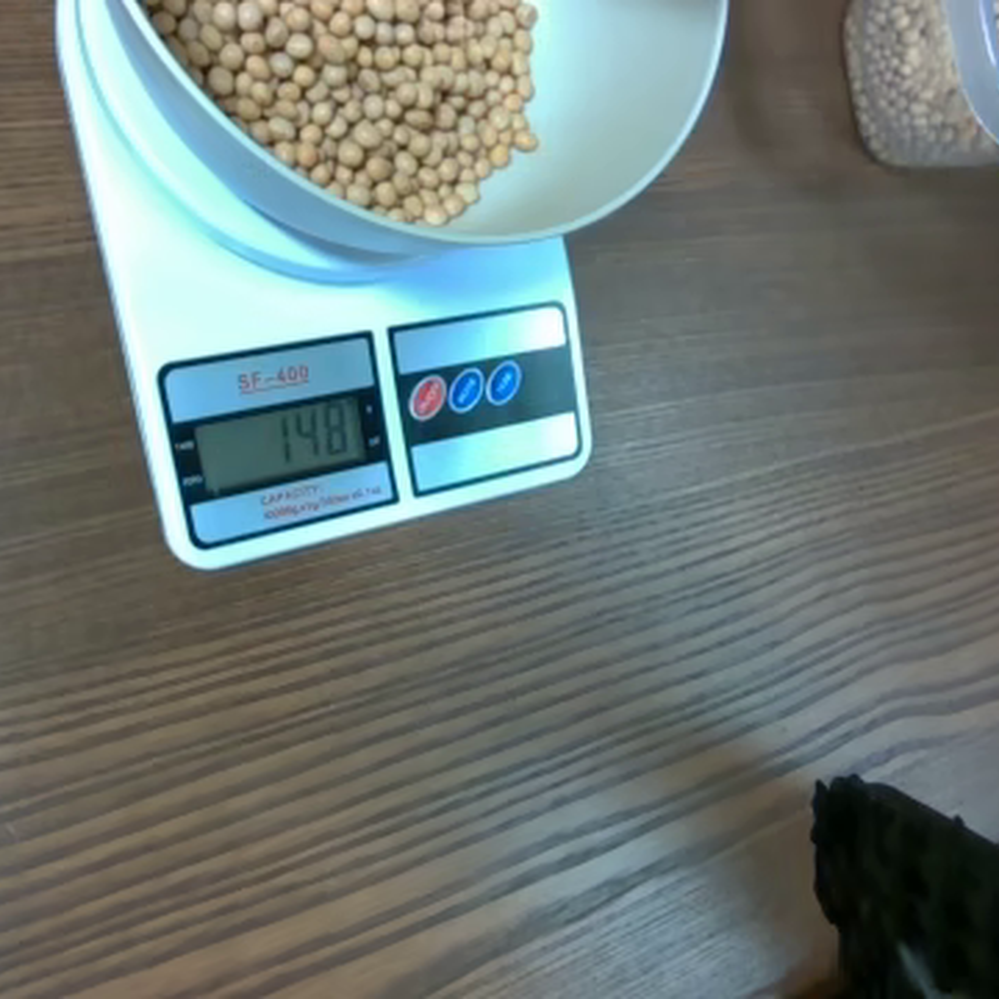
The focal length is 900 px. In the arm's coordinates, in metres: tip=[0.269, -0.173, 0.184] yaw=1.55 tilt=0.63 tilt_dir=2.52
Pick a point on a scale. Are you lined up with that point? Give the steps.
Scale: at (359, 378)
Spot straight below the gripper: (170, 640)
Gap right in the picture ~ 0.053 m
Gap up in the picture ~ 0.082 m
Picture right, in the arm's axes = (cos(yaw), sin(yaw)) = (cos(1.55), sin(1.55)) = (0.021, 1.000)
Picture up, in the arm's axes = (-sin(yaw), cos(yaw)) = (-1.000, 0.021)
Move = gap right * picture right + gap up * picture up = 0.053 * (0.021, 1.000) + 0.082 * (-1.000, 0.021) = (-0.081, 0.055) m
Target = tip + move = (0.269, -0.173) + (-0.081, 0.055) = (0.188, -0.118) m
Length of the move = sqrt((-0.081)**2 + 0.055**2) = 0.098 m
Lined up (within 0.02 m)? 0.098 >= 0.02, so no
